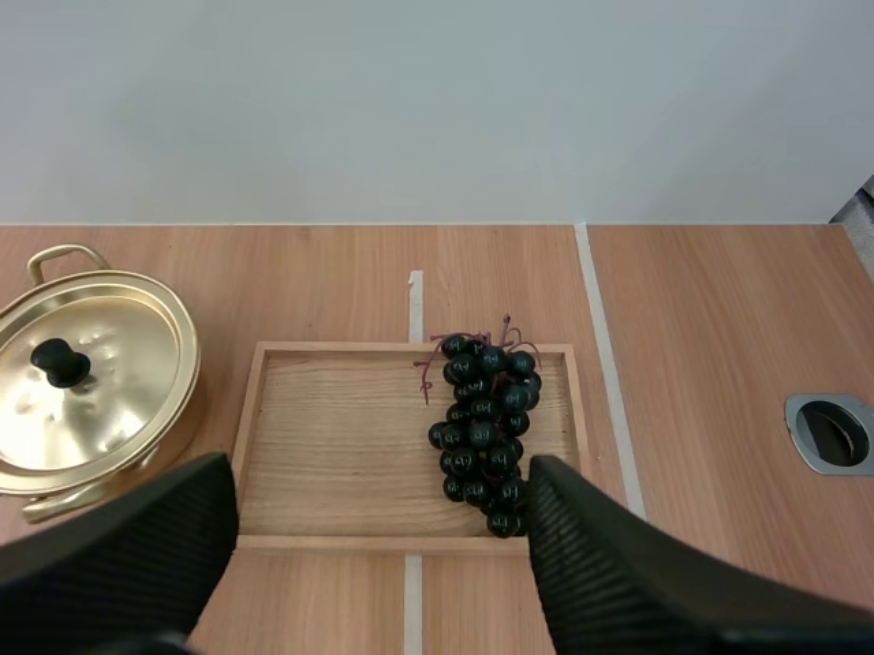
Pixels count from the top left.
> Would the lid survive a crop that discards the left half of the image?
No
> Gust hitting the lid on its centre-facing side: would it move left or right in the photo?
Left
